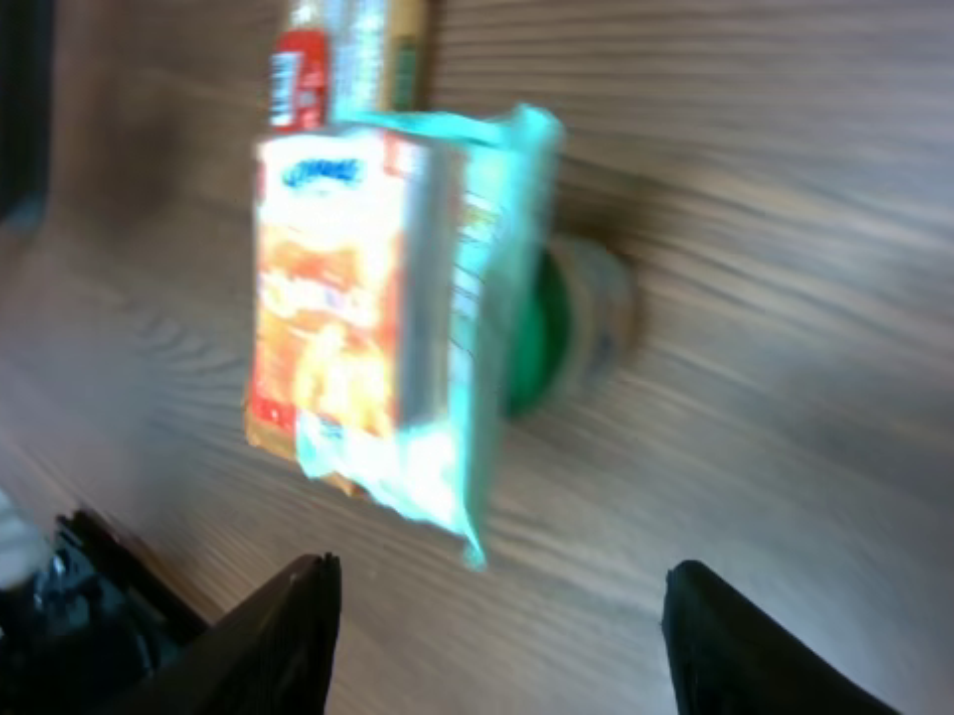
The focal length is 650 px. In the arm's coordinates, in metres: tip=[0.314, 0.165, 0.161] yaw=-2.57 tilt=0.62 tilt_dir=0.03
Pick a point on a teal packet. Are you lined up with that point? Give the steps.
Teal packet: pixel (438, 479)
Going straight down, the gripper lands at: (746, 404)
Gap right in the picture ≈ -0.065 m
Gap up in the picture ≈ -0.013 m
Picture right, in the arm's axes = (cos(yaw), sin(yaw)) = (cos(-2.57), sin(-2.57)) = (-0.841, -0.541)
Picture up, in the arm's axes = (-sin(yaw), cos(yaw)) = (0.541, -0.841)
Move = gap right * picture right + gap up * picture up = -0.065 * (-0.841, -0.541) + (-0.013) * (0.541, -0.841) = (0.048, 0.046) m
New position = tip + move = (0.314, 0.165) + (0.048, 0.046) = (0.362, 0.211) m
Length of the move = sqrt(0.048^2 + 0.046^2) = 0.066 m
Lined up (within 0.02 m)? 0.066 >= 0.02, so no
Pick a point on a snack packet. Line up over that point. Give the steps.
Snack packet: pixel (402, 195)
Going straight down, the gripper lands at: (746, 404)
Gap right in the picture ≈ -0.054 m
Gap up in the picture ≈ 0.064 m
Picture right, in the arm's axes = (cos(yaw), sin(yaw)) = (cos(-2.57), sin(-2.57)) = (-0.841, -0.541)
Picture up, in the arm's axes = (-sin(yaw), cos(yaw)) = (0.541, -0.841)
Move = gap right * picture right + gap up * picture up = -0.054 * (-0.841, -0.541) + 0.064 * (0.541, -0.841) = (0.080, -0.025) m
New position = tip + move = (0.314, 0.165) + (0.080, -0.025) = (0.394, 0.140) m
Length of the move = sqrt(0.080^2 + (-0.025)^2) = 0.084 m
Lined up already (within 0.02 m)? 0.084 >= 0.02, so no
